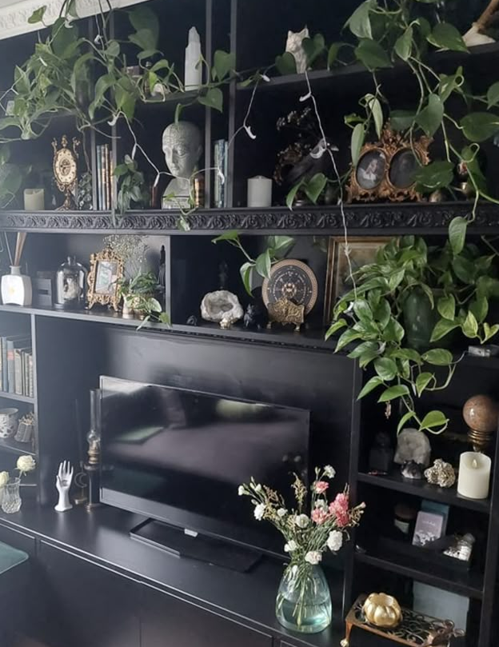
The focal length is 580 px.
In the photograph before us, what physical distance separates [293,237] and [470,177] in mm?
576

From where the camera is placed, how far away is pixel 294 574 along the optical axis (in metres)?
1.71

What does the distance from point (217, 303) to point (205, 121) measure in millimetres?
579

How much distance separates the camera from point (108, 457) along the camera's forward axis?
2308 mm

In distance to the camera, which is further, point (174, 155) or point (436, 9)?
point (174, 155)

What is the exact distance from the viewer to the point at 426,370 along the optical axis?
5.70 feet

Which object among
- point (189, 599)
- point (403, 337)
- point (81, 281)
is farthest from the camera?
point (81, 281)

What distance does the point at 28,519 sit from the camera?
2295 millimetres

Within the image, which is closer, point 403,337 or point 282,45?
point 403,337

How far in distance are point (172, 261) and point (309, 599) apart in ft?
3.69

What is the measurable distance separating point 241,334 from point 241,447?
435 mm

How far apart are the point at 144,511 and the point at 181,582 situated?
0.40 meters

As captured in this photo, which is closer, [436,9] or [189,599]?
[436,9]

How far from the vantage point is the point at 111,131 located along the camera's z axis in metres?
2.02

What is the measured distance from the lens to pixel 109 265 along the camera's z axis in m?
2.25

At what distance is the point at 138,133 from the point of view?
2.04 meters

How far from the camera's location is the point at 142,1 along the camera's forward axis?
6.02 feet

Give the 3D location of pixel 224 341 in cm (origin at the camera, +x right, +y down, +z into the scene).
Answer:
(-8, 6, 192)

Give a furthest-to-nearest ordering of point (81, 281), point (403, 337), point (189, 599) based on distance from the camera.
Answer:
1. point (81, 281)
2. point (189, 599)
3. point (403, 337)

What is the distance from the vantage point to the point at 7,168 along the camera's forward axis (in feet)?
7.35

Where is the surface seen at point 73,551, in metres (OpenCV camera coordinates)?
(-0.64, 0.83, 2.09)

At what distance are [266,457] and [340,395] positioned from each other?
32 centimetres

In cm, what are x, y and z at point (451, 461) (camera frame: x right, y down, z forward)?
(60, 42, 176)
